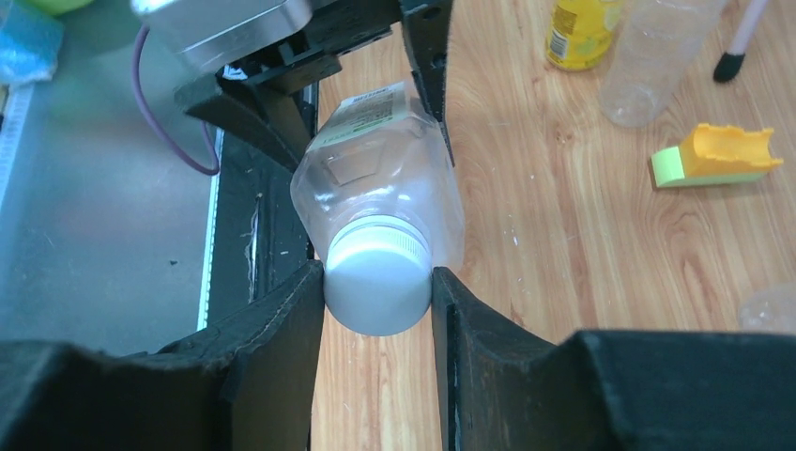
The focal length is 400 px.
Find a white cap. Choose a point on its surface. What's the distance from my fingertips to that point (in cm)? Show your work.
Where the fingertips would meet: at (377, 272), depth ≈ 14.9 cm
White cap: at (376, 272), depth ≈ 13.7 cm
Ahead = object depth - fingertip depth = 13.7 - 14.9 = -1.2 cm
Right of the fingertips ≈ 0.0 cm
Down from the fingertips ≈ -0.1 cm
Straight-line distance = √(ahead² + right² + down²) = √((-1.2)² + 0.0² + (-0.1)²) = 1.2 cm
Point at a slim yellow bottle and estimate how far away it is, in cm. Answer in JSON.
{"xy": [584, 18], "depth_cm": 36.9}
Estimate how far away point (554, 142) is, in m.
0.418
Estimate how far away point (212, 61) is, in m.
0.116
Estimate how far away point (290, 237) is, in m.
0.450
